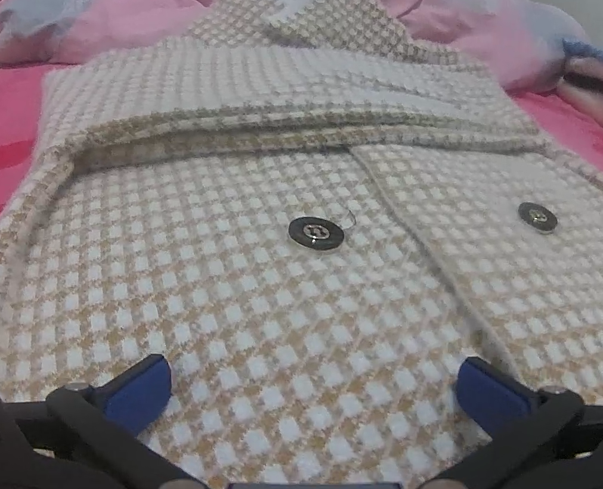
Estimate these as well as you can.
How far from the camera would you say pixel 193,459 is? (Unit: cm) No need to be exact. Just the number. 12
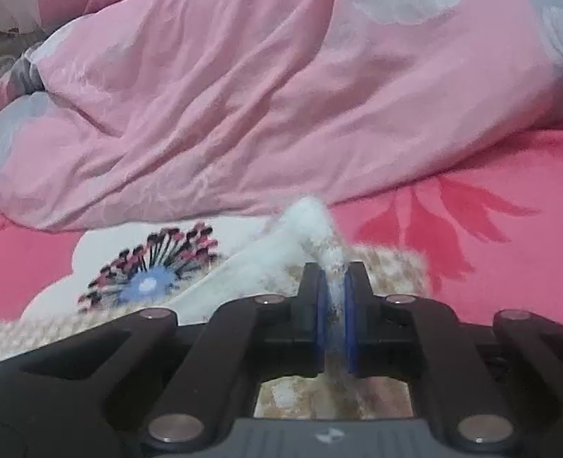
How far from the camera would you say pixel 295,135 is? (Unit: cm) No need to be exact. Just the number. 41
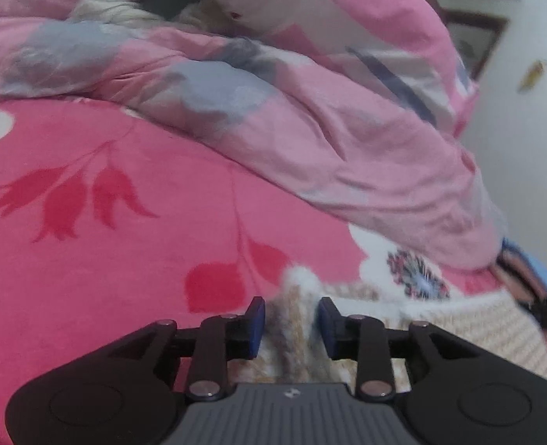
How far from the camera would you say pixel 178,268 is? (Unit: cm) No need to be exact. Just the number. 18
